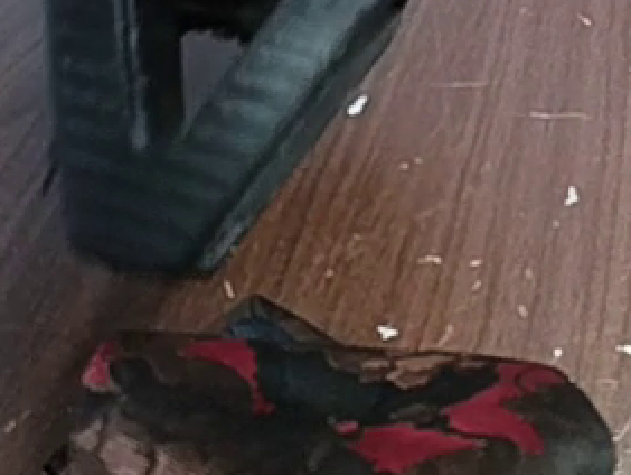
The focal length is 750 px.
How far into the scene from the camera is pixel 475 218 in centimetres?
17.8

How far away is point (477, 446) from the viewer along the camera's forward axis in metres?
0.080

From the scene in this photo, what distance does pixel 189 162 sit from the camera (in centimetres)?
8.3

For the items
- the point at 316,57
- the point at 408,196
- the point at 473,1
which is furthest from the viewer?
the point at 473,1

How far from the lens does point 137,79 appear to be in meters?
0.083

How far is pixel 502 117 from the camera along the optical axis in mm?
206

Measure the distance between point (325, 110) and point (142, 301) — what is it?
89 millimetres

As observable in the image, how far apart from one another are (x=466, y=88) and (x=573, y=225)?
5.9cm

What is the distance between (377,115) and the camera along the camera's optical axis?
0.206m

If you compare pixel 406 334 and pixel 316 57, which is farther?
pixel 406 334

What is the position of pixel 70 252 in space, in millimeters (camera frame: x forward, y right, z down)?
(172, -58, 4)

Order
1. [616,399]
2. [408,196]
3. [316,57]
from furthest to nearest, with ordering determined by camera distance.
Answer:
1. [408,196]
2. [616,399]
3. [316,57]

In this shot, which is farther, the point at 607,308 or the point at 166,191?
the point at 607,308

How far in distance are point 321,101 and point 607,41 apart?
0.598 feet

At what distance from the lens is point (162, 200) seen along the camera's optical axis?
0.274ft

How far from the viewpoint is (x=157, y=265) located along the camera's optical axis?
84mm

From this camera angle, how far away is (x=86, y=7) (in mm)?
79

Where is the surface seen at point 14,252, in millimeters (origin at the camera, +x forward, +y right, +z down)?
(172, -72, 5)

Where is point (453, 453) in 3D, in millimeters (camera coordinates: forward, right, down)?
(79, 15, 23)

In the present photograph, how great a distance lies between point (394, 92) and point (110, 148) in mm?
142

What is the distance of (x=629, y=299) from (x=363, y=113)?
8.9 cm

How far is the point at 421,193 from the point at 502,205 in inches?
0.80

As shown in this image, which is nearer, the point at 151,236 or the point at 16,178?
the point at 151,236
